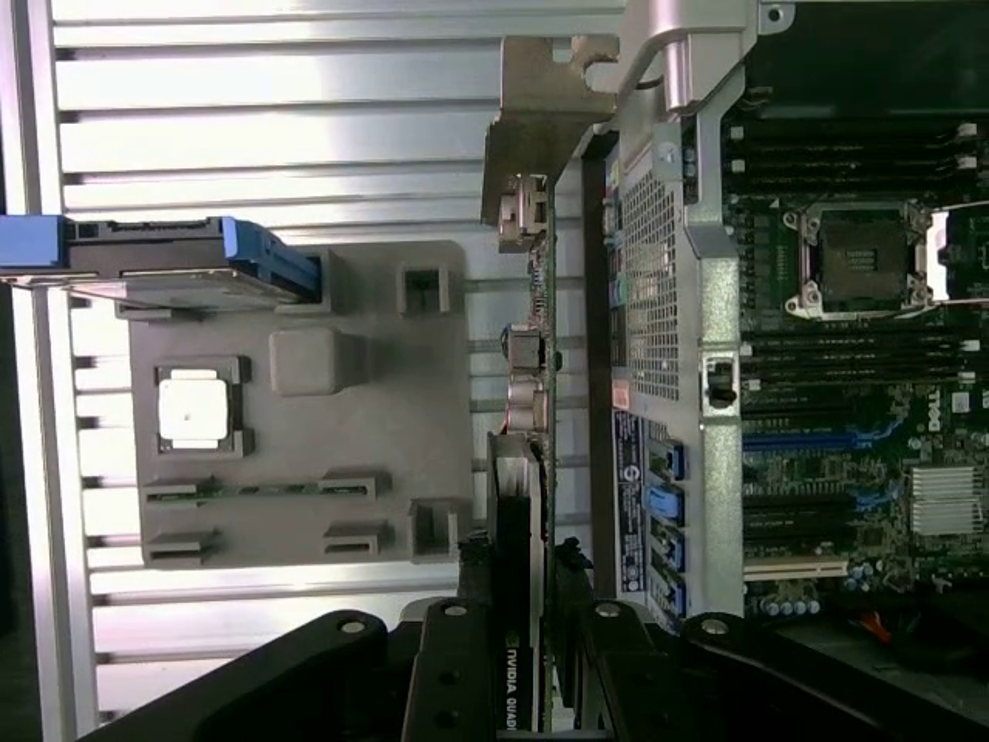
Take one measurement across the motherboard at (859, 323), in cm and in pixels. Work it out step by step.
Real size ≈ 30.3 cm
Opposite edges: (854, 121), (866, 591)
Size in the image = √((866 - 854)² + (591 - 121)²) = 470 px
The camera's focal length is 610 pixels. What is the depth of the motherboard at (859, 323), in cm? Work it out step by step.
Depth = focal length · real size / size in the image = 610 · 30.3 / 470 = 39.3 cm
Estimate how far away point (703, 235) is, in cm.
24.8
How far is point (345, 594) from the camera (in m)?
0.410
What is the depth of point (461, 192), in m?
0.404
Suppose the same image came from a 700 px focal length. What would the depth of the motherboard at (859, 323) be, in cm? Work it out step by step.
Depth = focal length · real size / size in the image = 700 · 30.3 / 470 = 45.1 cm
